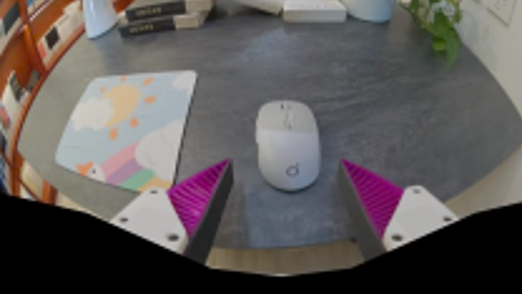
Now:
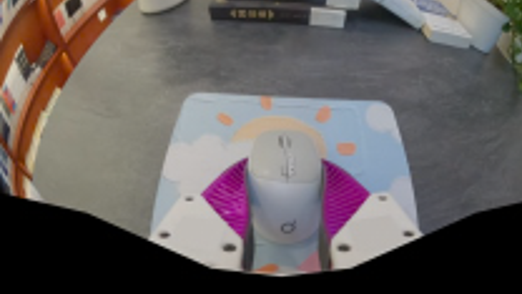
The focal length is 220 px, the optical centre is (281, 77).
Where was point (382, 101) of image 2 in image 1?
[193, 70]
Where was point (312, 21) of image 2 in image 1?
[177, 26]
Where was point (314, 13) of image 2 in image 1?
[177, 20]
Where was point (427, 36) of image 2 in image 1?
[284, 17]
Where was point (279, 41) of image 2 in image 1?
[150, 43]
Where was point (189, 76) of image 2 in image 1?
[97, 71]
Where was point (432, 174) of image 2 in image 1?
[211, 122]
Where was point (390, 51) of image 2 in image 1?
[229, 36]
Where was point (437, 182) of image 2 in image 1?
[215, 129]
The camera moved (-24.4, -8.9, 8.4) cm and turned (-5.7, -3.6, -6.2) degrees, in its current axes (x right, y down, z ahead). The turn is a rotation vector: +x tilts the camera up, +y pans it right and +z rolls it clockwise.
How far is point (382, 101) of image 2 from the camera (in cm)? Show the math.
Same point in image 1: (193, 70)
Lens distortion: too large to triangulate
Depth by eye ≈ 25.7 cm
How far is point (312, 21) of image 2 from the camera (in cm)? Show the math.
Same point in image 1: (177, 26)
Lens distortion: too large to triangulate
Depth by eye ≈ 36.2 cm
